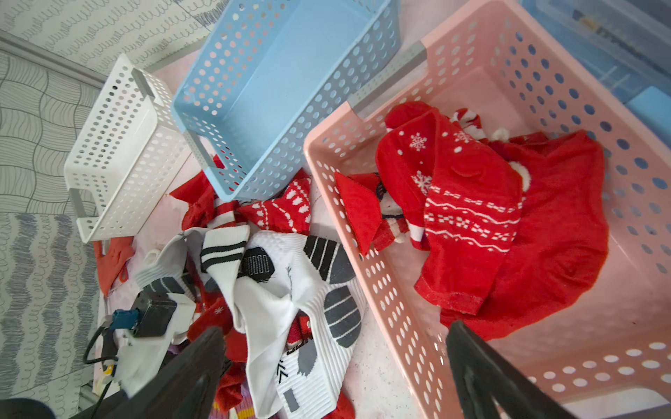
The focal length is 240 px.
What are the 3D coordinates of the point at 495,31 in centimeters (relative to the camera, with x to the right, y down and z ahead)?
(14.5, -14.3, 20.8)

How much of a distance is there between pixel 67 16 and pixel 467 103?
2.381 ft

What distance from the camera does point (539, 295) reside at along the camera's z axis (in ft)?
0.634

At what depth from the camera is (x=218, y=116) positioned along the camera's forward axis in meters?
0.413

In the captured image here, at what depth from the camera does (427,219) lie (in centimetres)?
21.1

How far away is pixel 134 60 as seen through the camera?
0.567 meters

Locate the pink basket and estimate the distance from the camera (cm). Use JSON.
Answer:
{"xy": [399, 326], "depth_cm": 22.3}

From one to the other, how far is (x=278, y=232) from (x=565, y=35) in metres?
0.333

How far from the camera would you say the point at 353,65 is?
10.19 inches

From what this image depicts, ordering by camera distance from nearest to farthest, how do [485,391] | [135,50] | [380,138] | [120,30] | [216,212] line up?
[485,391], [380,138], [216,212], [120,30], [135,50]

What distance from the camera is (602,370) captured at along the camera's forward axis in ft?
0.590

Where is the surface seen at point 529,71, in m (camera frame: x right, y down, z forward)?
(0.168, -0.105, 0.199)

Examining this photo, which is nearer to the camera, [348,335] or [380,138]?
[348,335]

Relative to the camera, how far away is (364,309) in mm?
284

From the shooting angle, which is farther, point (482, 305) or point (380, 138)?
point (380, 138)

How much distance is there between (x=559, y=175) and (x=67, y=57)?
94.2 centimetres

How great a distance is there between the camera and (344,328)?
0.861 feet

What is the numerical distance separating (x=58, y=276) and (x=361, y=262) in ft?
2.461
